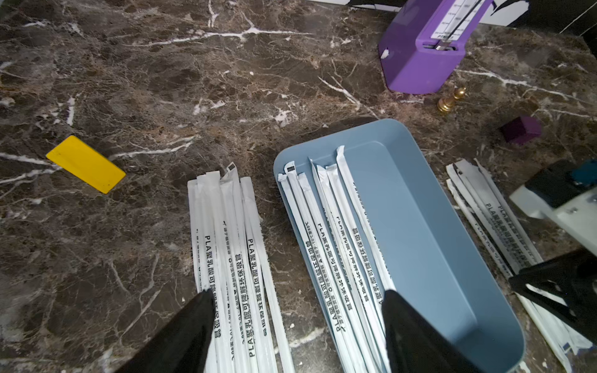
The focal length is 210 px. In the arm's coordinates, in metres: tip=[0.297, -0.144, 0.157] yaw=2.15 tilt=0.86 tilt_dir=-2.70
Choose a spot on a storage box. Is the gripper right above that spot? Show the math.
Storage box: pixel (420, 232)
Spot straight below the gripper: (273, 283)
Offset right in the picture ~ 0.188 m
Offset up in the picture ~ 0.053 m
Picture right, in the arm's axes = (cos(yaw), sin(yaw)) = (cos(2.15), sin(2.15)) = (-0.547, 0.837)
Picture up, in the arm's axes = (-sin(yaw), cos(yaw)) = (-0.837, -0.547)
Move = offset right * picture right + offset up * picture up = 0.188 * (-0.547, 0.837) + 0.053 * (-0.837, -0.547) = (-0.147, 0.128) m
New position = tip + move = (0.297, -0.144) + (-0.147, 0.128) = (0.150, -0.016) m
Length of the move = sqrt((-0.147)**2 + 0.128**2) = 0.195 m
Lined up (within 0.02 m)? 0.195 >= 0.02, so no
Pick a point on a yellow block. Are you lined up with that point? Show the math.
Yellow block: pixel (86, 164)
Spot straight below the gripper: (273, 283)
Offset right in the picture ~ -0.202 m
Offset up in the picture ~ 0.111 m
Picture right, in the arm's axes = (cos(yaw), sin(yaw)) = (cos(2.15), sin(2.15)) = (-0.547, 0.837)
Picture up, in the arm's axes = (-sin(yaw), cos(yaw)) = (-0.837, -0.547)
Move = offset right * picture right + offset up * picture up = -0.202 * (-0.547, 0.837) + 0.111 * (-0.837, -0.547) = (0.018, -0.230) m
New position = tip + move = (0.297, -0.144) + (0.018, -0.230) = (0.315, -0.374) m
Length of the move = sqrt(0.018**2 + (-0.230)**2) = 0.231 m
Lined up (within 0.02 m)? 0.231 >= 0.02, so no
